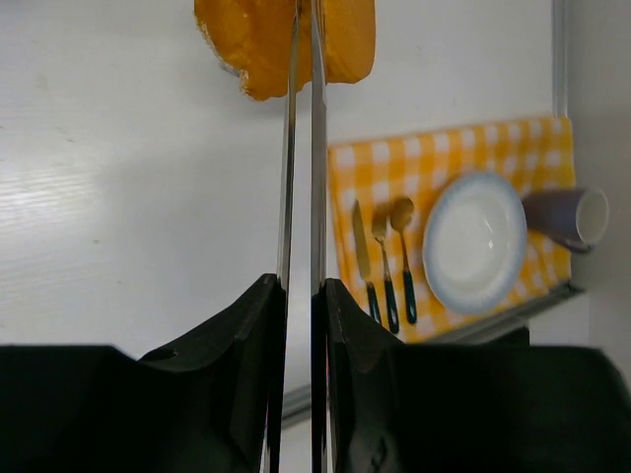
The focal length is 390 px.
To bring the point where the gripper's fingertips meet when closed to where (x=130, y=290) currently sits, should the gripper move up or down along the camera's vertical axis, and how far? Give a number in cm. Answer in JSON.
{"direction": "down", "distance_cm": 3.3}

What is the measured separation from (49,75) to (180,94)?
0.110 m

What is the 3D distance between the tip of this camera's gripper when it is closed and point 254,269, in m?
0.300

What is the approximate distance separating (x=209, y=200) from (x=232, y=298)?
111mm

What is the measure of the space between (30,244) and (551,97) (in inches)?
30.00

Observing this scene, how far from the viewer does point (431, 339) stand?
575 mm

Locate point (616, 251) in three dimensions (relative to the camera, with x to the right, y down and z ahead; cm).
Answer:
(55.1, 2.1, 70.0)

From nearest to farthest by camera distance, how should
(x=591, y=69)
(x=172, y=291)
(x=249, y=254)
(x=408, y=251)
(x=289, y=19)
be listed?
1. (x=289, y=19)
2. (x=172, y=291)
3. (x=249, y=254)
4. (x=408, y=251)
5. (x=591, y=69)

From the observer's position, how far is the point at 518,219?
23.08 inches

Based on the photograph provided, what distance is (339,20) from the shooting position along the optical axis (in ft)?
0.751

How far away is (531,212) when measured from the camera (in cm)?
61.8

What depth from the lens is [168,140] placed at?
15.12 inches

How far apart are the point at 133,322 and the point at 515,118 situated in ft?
2.013

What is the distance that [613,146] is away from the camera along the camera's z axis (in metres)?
0.666

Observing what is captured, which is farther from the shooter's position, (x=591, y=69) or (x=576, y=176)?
(x=576, y=176)

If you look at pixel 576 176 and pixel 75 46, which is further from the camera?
pixel 576 176

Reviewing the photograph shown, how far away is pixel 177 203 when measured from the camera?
396 millimetres

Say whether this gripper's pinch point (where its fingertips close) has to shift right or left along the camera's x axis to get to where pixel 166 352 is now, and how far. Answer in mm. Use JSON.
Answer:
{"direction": "left", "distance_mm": 23}

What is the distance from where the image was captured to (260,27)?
20.4cm

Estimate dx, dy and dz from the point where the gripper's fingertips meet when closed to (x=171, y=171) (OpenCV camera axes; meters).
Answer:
(-0.139, -0.085, 0.240)

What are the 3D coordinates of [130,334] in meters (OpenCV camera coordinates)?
(-0.187, 0.096, 0.390)

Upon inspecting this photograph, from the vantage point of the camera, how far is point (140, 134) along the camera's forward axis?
373 millimetres

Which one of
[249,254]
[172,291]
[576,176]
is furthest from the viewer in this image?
[576,176]

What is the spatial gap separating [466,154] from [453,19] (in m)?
0.186

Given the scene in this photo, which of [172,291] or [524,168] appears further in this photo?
[524,168]

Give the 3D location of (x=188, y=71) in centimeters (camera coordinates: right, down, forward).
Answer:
(-12.7, -16.9, 38.5)

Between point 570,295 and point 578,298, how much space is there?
1.6cm
